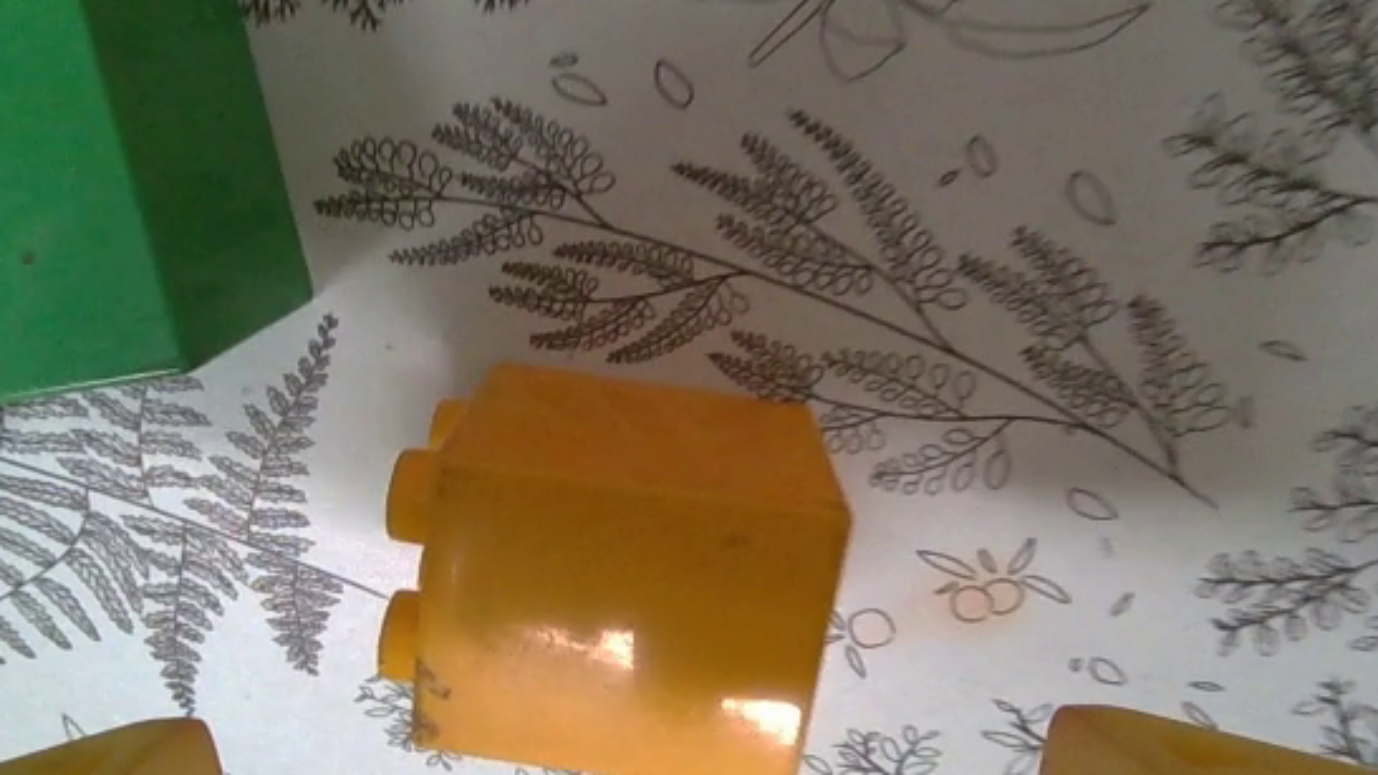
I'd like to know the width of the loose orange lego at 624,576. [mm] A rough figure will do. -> I'd say 39 mm.
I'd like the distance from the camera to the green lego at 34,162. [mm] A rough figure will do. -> It's roughly 82 mm from the lens.
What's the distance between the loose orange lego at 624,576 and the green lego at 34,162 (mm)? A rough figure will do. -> roughly 62 mm
